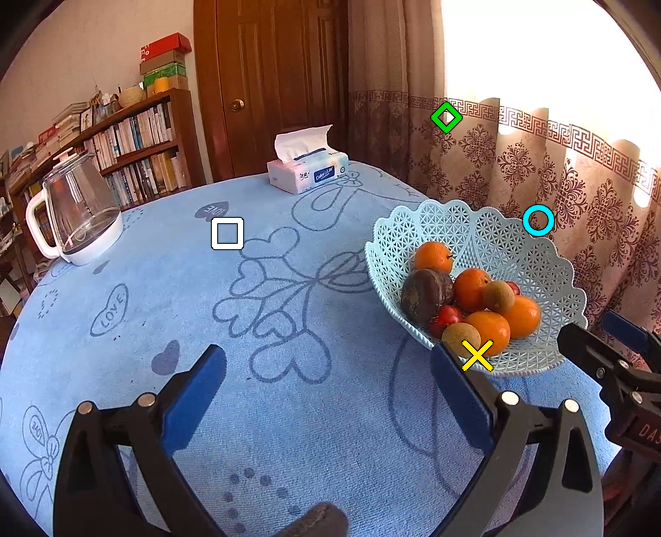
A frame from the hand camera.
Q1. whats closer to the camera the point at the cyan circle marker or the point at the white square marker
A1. The point at the white square marker

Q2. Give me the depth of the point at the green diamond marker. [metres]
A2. 0.619 m

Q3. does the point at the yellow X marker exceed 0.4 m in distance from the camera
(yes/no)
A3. No

